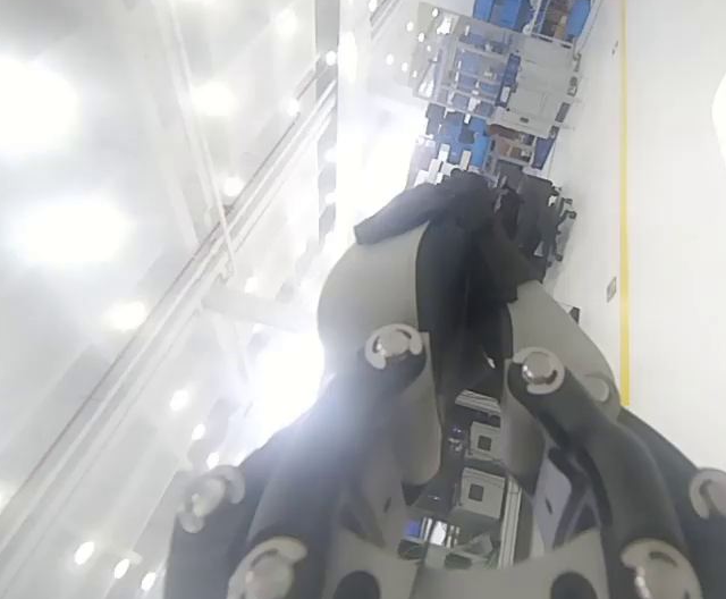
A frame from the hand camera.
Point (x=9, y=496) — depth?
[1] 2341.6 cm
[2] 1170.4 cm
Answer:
2
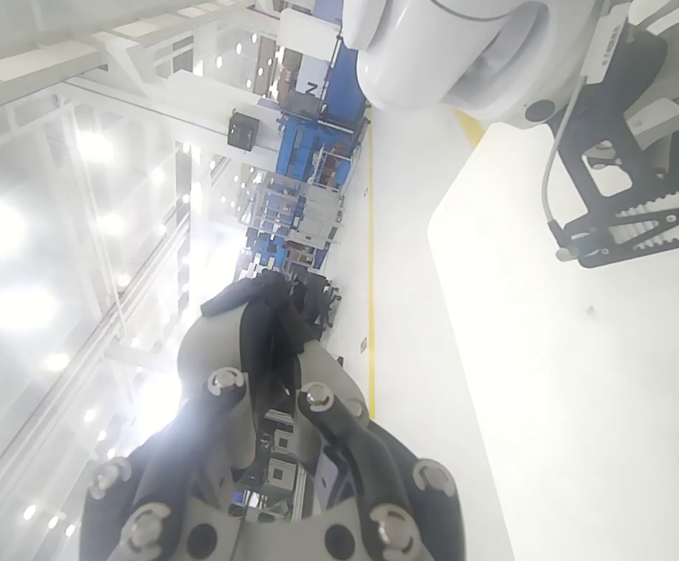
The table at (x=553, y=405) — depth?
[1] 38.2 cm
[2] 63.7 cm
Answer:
1
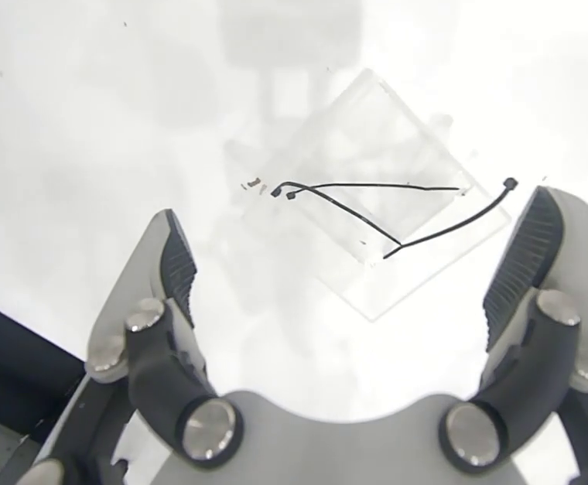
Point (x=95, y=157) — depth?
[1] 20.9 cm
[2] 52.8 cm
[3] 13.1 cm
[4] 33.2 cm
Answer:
1
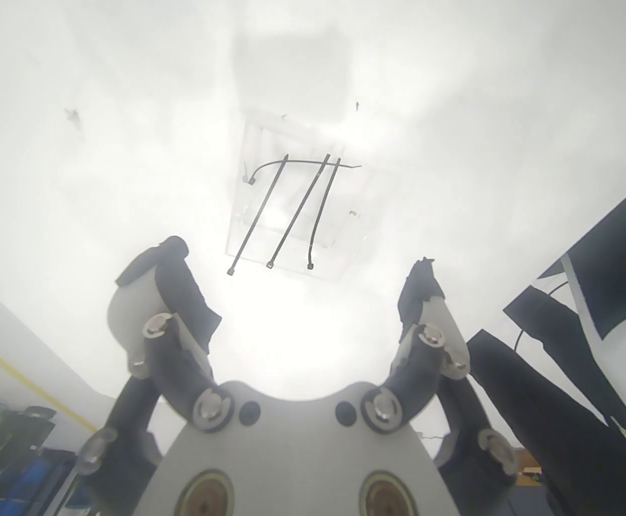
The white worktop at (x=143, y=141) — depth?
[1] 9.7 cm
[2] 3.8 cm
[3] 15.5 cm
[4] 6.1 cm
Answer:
3
